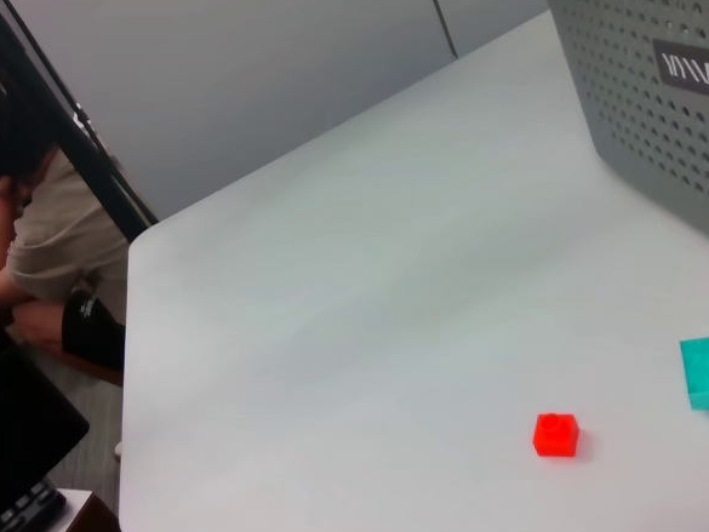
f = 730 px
Q: Estimate depth: the spot at pixel (474, 282). No need to be exact.
A: 43 cm
Q: What is the true 3D distance from the spot at pixel (247, 308) to the spot at pixel (138, 184)? No need to be exact.
A: 40 cm
Q: What's the distance from my viewpoint to the spot at pixel (601, 312)? No need to be exact.
A: 37 cm
Q: What's the depth of the spot at pixel (246, 222) in this frame? No need to be exact.
A: 64 cm
Q: What's the distance from my viewpoint to the spot at pixel (213, 86)? No need to be exact.
A: 81 cm
Q: Using depth, how far is the spot at pixel (246, 222) from the spot at pixel (216, 474)? No need to be exact.
A: 28 cm
Q: If I'm looking through this camera, how far away is the spot at pixel (247, 308)? No need to be exact.
A: 52 cm
Q: Please identify which of the spot at pixel (138, 184) and the spot at pixel (216, 474) is nearest the camera.
A: the spot at pixel (216, 474)
